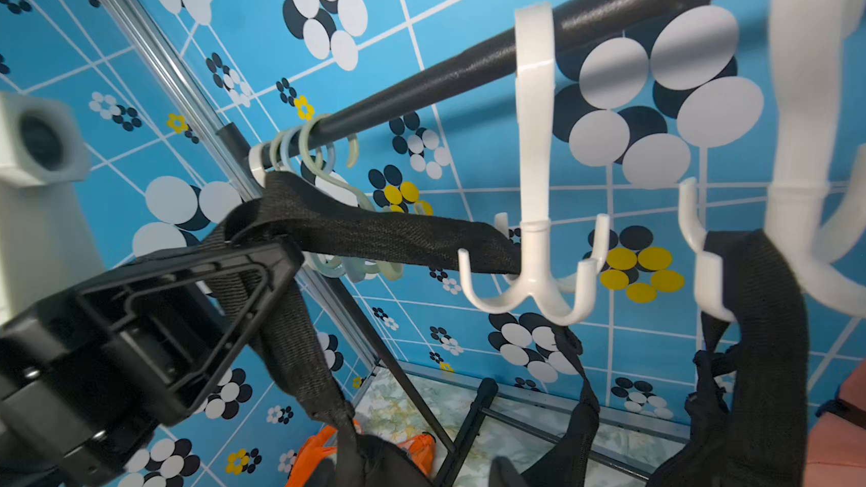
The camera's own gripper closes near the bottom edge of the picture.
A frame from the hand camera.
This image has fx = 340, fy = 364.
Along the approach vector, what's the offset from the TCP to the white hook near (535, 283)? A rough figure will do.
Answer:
8 cm ahead.
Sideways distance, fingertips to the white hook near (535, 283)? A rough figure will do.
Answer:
My estimate is 6 cm to the right.
